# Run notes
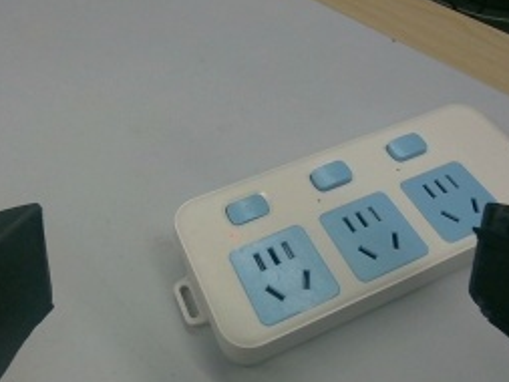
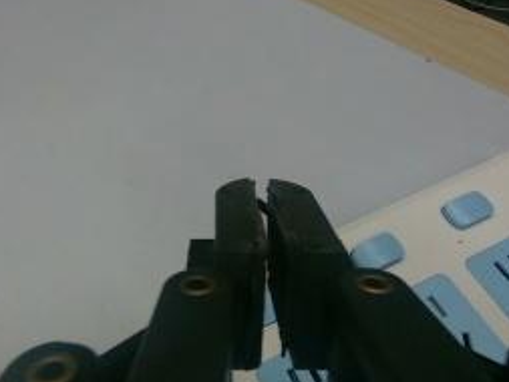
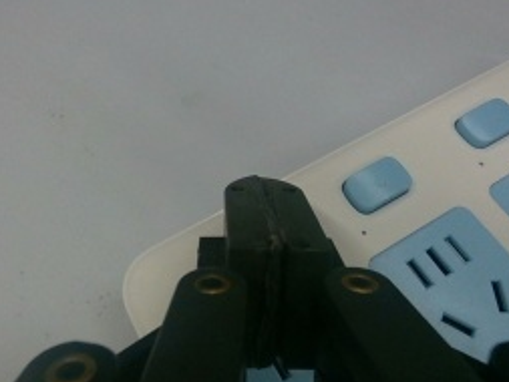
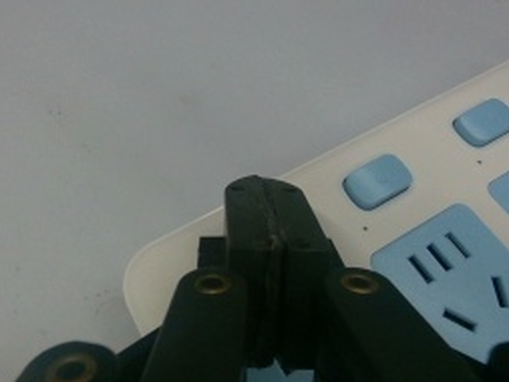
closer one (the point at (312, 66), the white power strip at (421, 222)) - the white power strip at (421, 222)
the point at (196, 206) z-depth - 147 mm
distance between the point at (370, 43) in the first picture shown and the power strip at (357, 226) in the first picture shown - 172 mm
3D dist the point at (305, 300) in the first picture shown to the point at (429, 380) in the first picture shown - 64 mm
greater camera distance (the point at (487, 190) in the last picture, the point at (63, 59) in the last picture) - the point at (63, 59) in the last picture
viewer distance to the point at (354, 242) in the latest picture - 113 mm
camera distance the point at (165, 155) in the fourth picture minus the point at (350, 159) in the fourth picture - 30 mm
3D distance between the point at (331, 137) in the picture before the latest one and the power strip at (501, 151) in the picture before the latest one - 56 mm
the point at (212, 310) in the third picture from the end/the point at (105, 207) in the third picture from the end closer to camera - the point at (212, 310) in the third picture from the end
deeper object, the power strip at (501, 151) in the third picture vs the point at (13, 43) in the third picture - the point at (13, 43) in the third picture
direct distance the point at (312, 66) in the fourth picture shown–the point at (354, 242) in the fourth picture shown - 94 mm
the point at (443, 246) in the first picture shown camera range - 183 mm
